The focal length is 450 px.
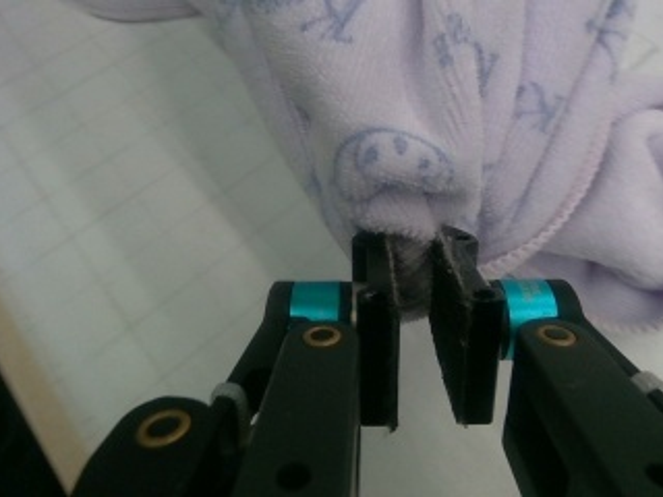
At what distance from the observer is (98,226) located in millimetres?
157

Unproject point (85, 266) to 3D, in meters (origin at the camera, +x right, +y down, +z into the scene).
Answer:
(-0.079, 0.006, 0.151)

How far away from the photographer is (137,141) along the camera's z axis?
0.556 feet

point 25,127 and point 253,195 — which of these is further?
point 25,127

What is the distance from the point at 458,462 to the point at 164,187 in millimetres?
128

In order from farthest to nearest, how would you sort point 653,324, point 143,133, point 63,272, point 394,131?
point 143,133 → point 63,272 → point 653,324 → point 394,131

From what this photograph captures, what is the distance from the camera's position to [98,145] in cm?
17.0

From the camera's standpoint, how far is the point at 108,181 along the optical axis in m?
0.164

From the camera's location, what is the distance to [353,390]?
0.058m

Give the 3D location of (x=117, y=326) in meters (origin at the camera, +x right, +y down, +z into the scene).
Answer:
(-0.065, 0.024, 0.142)

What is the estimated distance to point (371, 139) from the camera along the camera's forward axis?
8.5 cm

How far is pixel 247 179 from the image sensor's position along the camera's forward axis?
0.523ft

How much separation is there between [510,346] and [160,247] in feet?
0.382

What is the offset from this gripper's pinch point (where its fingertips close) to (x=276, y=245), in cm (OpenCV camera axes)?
(-3.5, -0.7, 3.7)

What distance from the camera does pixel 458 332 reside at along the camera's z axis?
0.079 meters

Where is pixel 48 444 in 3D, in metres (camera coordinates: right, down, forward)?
(-0.078, 0.054, 0.130)

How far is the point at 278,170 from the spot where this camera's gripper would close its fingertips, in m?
0.069

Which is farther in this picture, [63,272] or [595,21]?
[63,272]

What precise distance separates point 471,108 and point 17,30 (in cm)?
20.5

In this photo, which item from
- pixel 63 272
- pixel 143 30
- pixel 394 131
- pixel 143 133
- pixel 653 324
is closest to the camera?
pixel 394 131

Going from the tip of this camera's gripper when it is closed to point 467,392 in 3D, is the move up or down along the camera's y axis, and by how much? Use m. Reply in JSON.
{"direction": "down", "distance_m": 0.019}

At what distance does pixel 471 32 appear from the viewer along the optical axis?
86 mm

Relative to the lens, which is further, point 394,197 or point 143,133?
point 143,133

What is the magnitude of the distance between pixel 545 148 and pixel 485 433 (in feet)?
0.254

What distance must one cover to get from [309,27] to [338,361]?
0.062 m

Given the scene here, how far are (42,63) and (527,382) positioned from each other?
0.214 meters

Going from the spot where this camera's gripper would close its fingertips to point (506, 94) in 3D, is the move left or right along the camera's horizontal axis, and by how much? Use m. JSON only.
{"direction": "right", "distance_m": 0.019}
